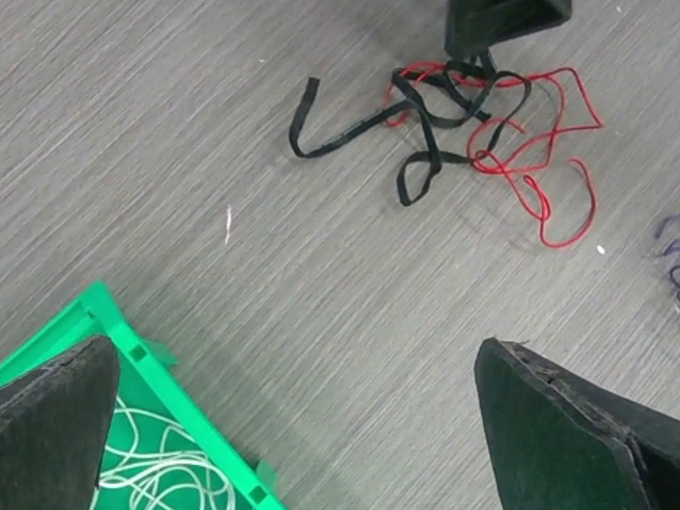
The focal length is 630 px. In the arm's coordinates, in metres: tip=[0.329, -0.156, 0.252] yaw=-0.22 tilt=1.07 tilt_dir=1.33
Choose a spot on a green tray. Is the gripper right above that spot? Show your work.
Green tray: at (182, 395)
Where the gripper would land: (296, 381)
Offset right in the image ≈ -0.055 m
Offset up in the image ≈ -0.009 m
Image right, in the arm's axes = (cos(yaw), sin(yaw)) = (cos(-0.22), sin(-0.22)) = (0.976, -0.218)
Image up, in the arm's axes = (-sin(yaw), cos(yaw)) = (0.218, 0.976)
Move = offset right * image right + offset up * image up = -0.055 * (0.976, -0.218) + (-0.009) * (0.218, 0.976) = (-0.056, 0.003) m
Goal = tip + move = (0.329, -0.156) + (-0.056, 0.003) = (0.273, -0.153) m
Length of the move = sqrt((-0.056)^2 + 0.003^2) = 0.056 m
Lined up (within 0.02 m)? 0.056 >= 0.02, so no
